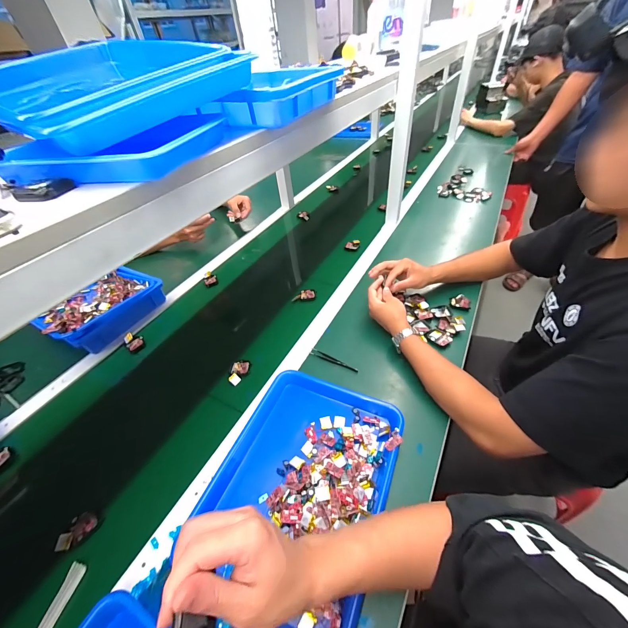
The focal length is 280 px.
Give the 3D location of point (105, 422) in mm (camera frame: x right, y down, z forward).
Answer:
(-499, 259, 682)

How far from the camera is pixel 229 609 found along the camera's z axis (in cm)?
20.1

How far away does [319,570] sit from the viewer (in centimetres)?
25.0

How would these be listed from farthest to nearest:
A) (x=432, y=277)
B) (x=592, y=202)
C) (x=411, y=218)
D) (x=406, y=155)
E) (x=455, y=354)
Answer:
(x=411, y=218), (x=406, y=155), (x=432, y=277), (x=455, y=354), (x=592, y=202)

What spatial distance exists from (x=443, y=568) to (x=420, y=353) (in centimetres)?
31.4

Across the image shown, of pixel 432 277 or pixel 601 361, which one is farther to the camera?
pixel 432 277

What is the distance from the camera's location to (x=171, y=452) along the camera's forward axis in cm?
53.8

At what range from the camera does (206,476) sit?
0.469 meters

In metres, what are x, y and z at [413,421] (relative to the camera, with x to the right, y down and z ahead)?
(0.177, 0.191, 0.503)

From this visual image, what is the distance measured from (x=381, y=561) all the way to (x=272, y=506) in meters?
0.191

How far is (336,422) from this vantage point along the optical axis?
1.664ft

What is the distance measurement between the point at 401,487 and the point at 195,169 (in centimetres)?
52.1

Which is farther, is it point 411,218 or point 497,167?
point 497,167

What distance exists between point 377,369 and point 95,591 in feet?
1.816

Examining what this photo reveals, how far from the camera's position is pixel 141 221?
0.282 metres

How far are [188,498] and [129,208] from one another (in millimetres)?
432

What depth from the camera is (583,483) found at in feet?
1.934

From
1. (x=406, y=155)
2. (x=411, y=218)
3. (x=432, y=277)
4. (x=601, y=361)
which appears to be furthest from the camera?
(x=411, y=218)

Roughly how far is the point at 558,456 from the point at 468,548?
21.9cm

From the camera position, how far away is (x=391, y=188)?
2.898 feet

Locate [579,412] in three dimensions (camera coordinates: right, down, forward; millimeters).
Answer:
(346, 129, 372)

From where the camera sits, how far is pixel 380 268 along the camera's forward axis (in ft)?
2.203

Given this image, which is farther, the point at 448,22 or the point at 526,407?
the point at 448,22
